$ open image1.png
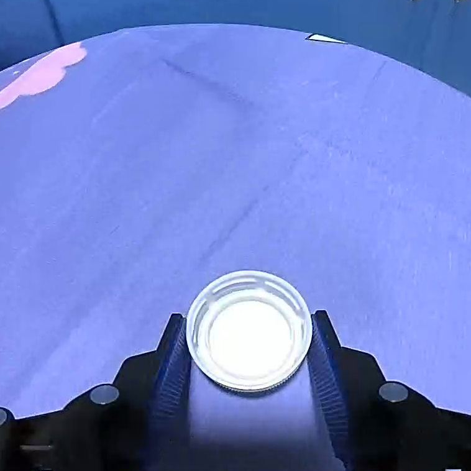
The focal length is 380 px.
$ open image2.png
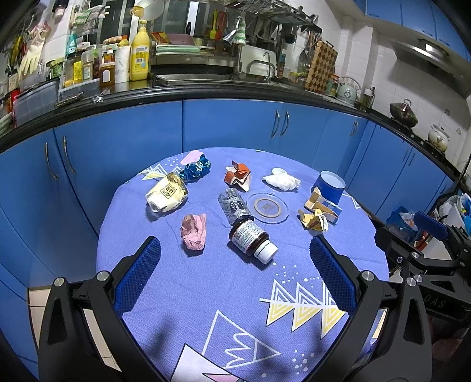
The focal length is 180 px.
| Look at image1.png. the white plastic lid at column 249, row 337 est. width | 1.5 inches |
